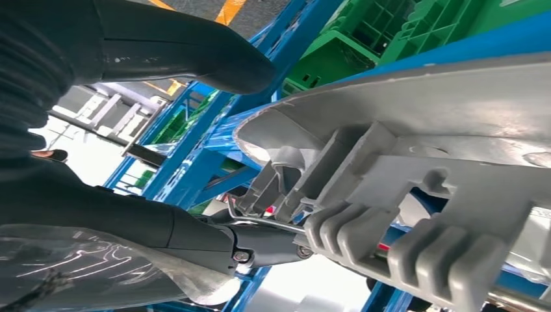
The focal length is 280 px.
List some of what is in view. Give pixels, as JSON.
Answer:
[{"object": "wheel cover", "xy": [421, 123]}]

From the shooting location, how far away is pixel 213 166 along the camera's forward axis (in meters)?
0.33

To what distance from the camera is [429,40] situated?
0.29m
